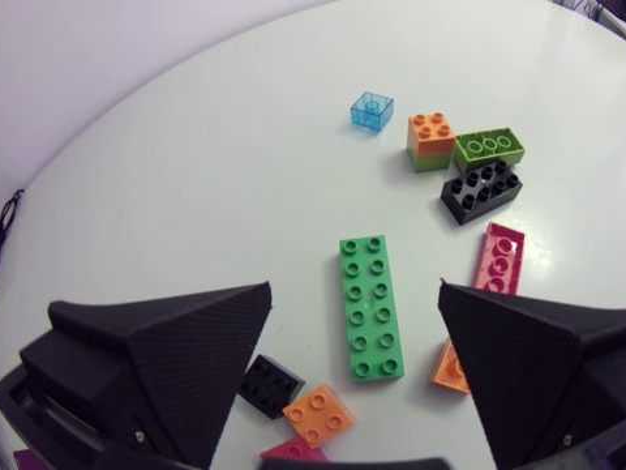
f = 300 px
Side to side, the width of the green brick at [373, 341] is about 3.0 centimeters.
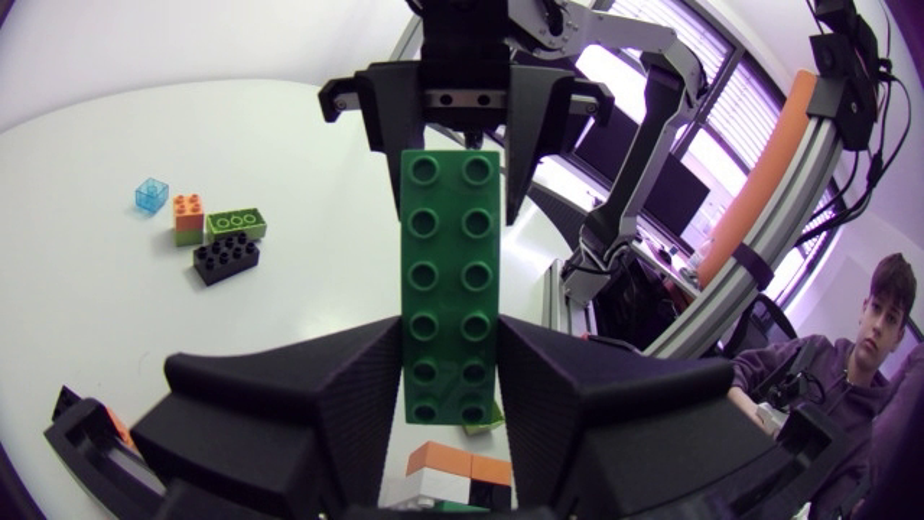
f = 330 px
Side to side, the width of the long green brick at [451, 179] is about 3.2 centimeters.
